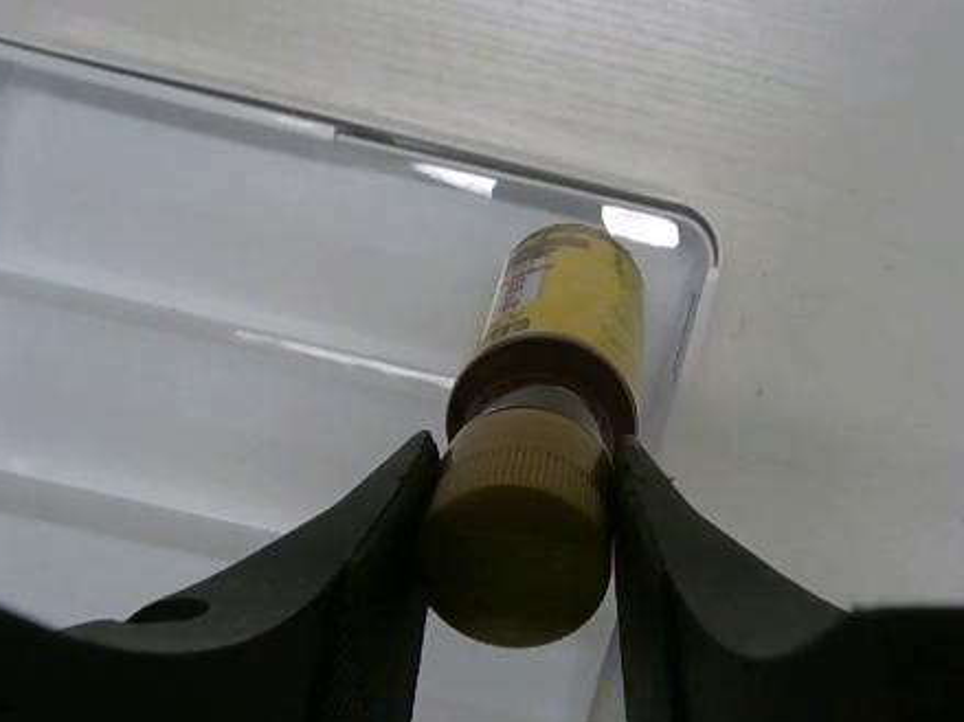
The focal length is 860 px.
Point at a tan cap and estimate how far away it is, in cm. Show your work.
Location: (514, 534)
Edge pixels: (514, 409), (514, 646)
Size in pixels = 646 - 409 = 237 px
Actual size ≈ 3.5 cm
Distance = focal length · actual size / size in pixels = 860 · 3.5 / 237 = 12.7 cm
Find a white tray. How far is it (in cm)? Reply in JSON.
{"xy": [183, 301], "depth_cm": 32.5}
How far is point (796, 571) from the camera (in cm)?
35.2
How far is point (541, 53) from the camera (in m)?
0.31
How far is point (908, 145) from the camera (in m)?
0.32
